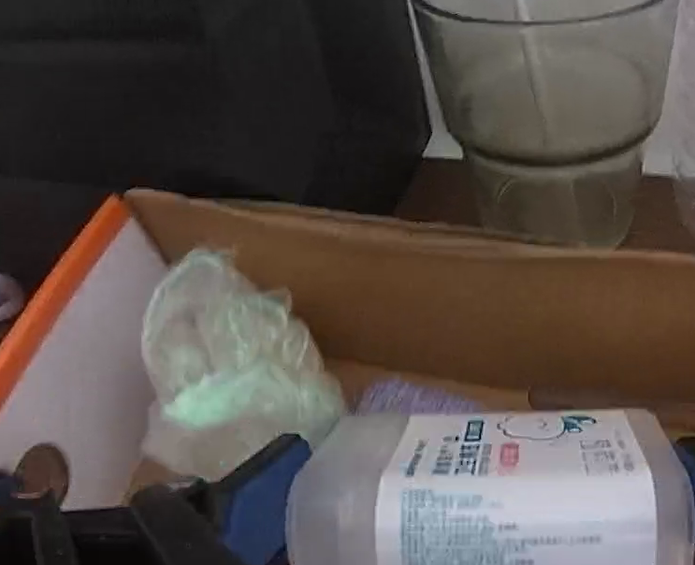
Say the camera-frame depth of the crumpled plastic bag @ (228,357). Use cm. 18 centimetres
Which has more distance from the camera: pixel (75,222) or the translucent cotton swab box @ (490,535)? Pixel (75,222)
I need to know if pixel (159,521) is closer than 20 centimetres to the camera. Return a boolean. True
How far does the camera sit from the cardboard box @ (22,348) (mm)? 191 millimetres
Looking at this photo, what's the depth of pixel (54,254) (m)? 0.29 metres
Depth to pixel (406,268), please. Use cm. 19 centimetres
